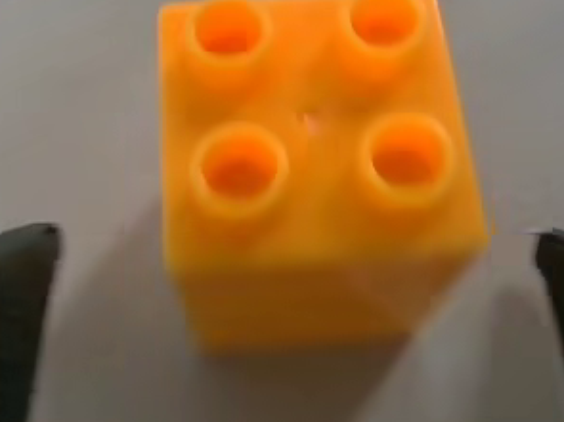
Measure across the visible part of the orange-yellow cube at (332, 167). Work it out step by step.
Physical size ≈ 3.4 cm
Edge pixels: (162, 179), (471, 159)
Size in pixels = √((471 − 162)² + (179 − 159)²) = 310 px
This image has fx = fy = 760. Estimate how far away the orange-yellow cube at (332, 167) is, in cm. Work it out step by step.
Depth = focal length × physical size / size in pixels = 760 × 3.4 / 310 = 8.3 cm
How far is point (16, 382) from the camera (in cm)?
8.2
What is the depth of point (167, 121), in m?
0.086
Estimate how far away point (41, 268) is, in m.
0.094
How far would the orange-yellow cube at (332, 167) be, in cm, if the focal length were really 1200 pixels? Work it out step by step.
Depth = focal length × physical size / size in pixels = 1200 × 3.4 / 310 = 13.2 cm
